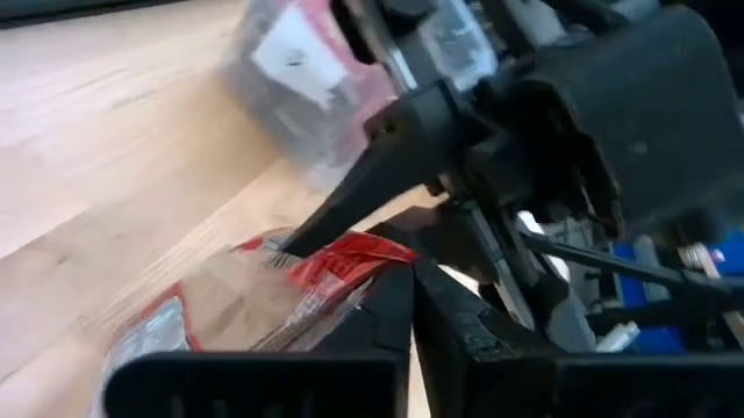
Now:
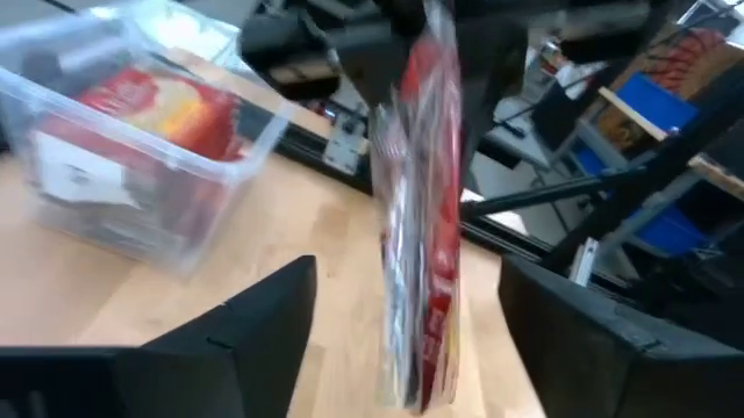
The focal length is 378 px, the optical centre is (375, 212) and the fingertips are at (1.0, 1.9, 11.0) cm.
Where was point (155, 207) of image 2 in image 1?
[339, 119]
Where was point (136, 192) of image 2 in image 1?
[340, 100]
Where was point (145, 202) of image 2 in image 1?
[337, 112]
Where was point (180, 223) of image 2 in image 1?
[349, 145]
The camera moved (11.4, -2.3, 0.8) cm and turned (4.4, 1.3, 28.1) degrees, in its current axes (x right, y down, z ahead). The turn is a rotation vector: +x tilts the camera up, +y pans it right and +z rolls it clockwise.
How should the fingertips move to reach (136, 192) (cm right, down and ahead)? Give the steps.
Same point in image 1: (340, 100)
Lens distortion: small
Corrected for the turn = (340, 100) rotated by (-4.4, -1.3, -28.1) degrees = (291, 161)
Parallax in x = 291 − 136 = 155 px
Pixels from centre = 291 − 375 = -84 px
Depth = (focal length × move right − pixels from centre × move ahead) / parallax = (378 × 11.4 − (-84) × 0.8) / 155 = (4309.2 − (-67.2)) / 155 = 4376.4 / 155 = 28.2 cm
Right of the camera ≈ -18.0 cm
Down from the camera ≈ -1.5 cm
Offset = (right, down, depth) − fingertips = (-18.0, -1.5, 28.2) − (1.0, 1.9, 11.0) = (-19.0, -3.4, 17.2) cm
Between the fingers? no
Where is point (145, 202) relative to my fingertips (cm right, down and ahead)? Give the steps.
Same point in image 1: (337, 112)
Lens distortion: small
Corrected for the turn = (337, 112) rotated by (-4.4, -1.3, -28.1) degrees = (294, 172)
Parallax in x = 294 − 145 = 149 px
Pixels from centre = 294 − 375 = -81 px
Depth = (focal length × move right − pixels from centre × move ahead) / parallax = (378 × 11.4 − (-81) × 0.8) / 149 = (4309.2 − (-64.8)) / 149 = 4374 / 149 = 29.4 cm
Right of the camera ≈ -18.1 cm
Down from the camera ≈ -0.8 cm
Offset = (right, down, depth) − fingertips = (-18.1, -0.8, 29.4) − (1.0, 1.9, 11.0) = (-19.1, -2.7, 18.4) cm
Between the fingers? no
